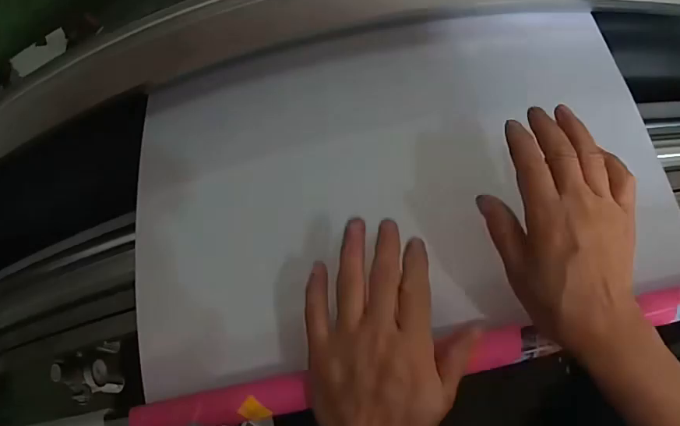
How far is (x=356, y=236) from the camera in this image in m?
0.309

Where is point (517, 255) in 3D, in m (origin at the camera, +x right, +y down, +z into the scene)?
(0.105, 0.024, 0.269)

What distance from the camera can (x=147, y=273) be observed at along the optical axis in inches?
15.33

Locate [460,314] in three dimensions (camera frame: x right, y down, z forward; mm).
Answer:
(84, 71, 323)

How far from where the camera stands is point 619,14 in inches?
19.12

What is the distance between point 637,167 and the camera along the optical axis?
35.2cm

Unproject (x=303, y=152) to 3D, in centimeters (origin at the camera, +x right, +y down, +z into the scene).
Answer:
(-3.1, -5.1, 39.7)

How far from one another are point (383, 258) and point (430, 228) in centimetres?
6.8

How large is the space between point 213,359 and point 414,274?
0.166 metres

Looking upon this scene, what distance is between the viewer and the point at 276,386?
0.322 meters

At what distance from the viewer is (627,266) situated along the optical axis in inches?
9.77

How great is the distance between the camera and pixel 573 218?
0.244 m

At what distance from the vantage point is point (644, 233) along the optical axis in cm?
32.8

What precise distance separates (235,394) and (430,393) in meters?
0.145

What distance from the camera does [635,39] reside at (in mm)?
481
